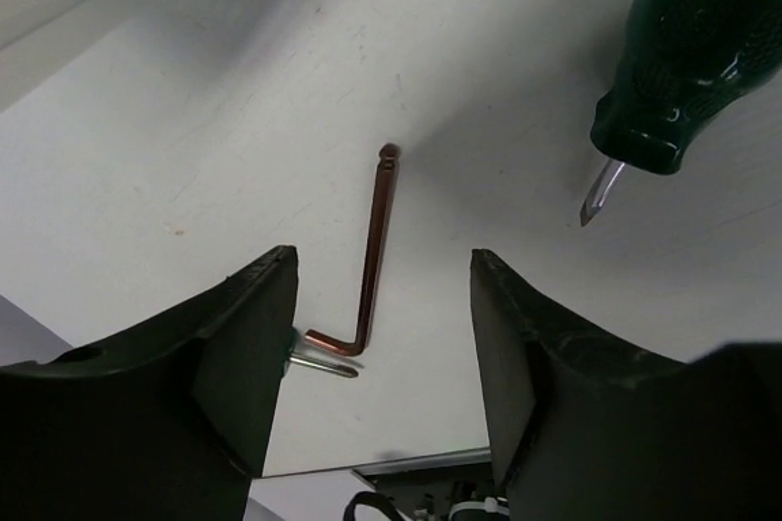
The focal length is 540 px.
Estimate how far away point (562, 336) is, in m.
0.084
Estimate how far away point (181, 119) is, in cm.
22.2
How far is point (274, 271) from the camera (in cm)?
12.5
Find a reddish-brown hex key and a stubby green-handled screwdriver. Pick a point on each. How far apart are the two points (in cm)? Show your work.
Reddish-brown hex key: pixel (373, 250), depth ≈ 22.9 cm
Stubby green-handled screwdriver: pixel (710, 19), depth ≈ 10.7 cm
Difference across the image ≈ 9.4 cm
Depth difference = 22.9 - 10.7 = 12.2 cm
Straight-line distance = √(difference across the image² + depth difference²) = √(9.4² + 12.2²) = 15.4 cm
